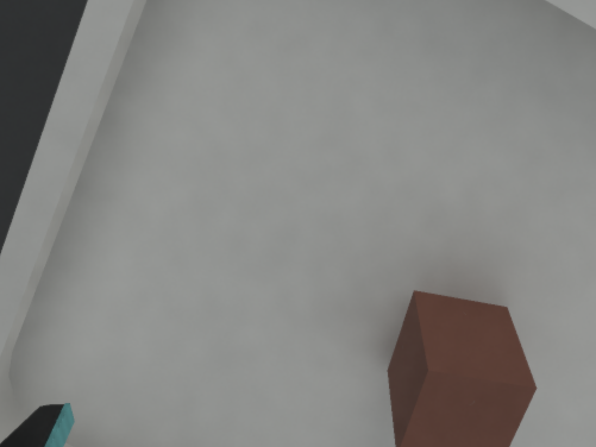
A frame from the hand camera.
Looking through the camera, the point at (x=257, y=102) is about 0.126m away.
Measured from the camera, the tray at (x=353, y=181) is 0.133m away.
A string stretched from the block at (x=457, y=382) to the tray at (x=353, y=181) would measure 0.040m.
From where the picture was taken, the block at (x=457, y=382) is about 0.124m away.
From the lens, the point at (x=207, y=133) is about 0.129m away.
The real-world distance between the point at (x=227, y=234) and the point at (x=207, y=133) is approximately 0.021m.
